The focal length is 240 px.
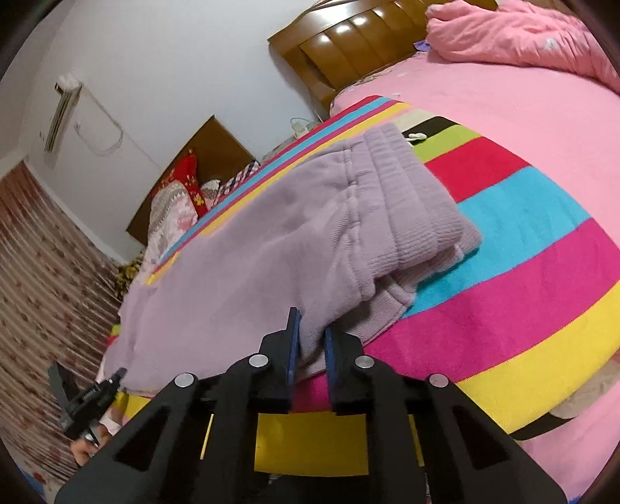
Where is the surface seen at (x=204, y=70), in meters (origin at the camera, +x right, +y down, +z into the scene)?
(-0.722, -1.247, 1.113)

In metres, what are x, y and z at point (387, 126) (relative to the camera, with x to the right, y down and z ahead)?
(0.076, -0.131, 0.206)

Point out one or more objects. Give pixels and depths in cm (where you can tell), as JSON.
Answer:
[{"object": "patterned curtain", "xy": [38, 271]}, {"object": "pants", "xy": [252, 264], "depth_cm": 20.7}]

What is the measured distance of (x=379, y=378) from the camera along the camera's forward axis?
6.9cm

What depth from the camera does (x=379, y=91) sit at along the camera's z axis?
750mm

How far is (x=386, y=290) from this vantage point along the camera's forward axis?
0.12 metres

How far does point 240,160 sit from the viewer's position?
1.59m

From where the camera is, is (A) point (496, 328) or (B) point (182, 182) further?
(B) point (182, 182)

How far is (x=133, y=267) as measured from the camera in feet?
5.93

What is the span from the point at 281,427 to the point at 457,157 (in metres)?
0.25

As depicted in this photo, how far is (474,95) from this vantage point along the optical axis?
36.3cm

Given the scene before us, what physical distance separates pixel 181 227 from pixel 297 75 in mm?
1202

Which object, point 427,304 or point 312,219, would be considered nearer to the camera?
point 427,304

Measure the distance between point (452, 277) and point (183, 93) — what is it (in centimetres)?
186.3

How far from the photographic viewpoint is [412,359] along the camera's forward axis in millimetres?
102

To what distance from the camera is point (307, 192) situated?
0.21 meters

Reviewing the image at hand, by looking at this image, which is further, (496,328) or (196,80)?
(196,80)

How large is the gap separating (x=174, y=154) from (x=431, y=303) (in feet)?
6.45
